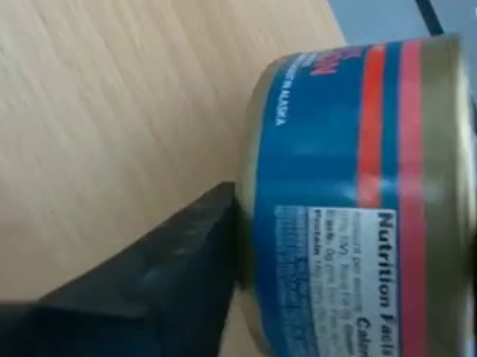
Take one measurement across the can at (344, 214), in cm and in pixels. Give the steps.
True span ≈ 4.2 cm
Endpoints: (241, 214), (474, 214)
Apparent span = 474 − 241 = 233 px
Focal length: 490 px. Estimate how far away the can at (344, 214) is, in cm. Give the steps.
Distance = focal length × true span / apparent span = 490 × 4.2 / 233 = 8.8 cm
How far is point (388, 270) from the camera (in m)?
0.084
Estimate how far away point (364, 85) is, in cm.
9.3
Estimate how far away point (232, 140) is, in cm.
15.5
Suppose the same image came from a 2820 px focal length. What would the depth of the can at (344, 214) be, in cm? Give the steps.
Distance = focal length × true span / apparent span = 2820 × 4.2 / 233 = 50.8 cm
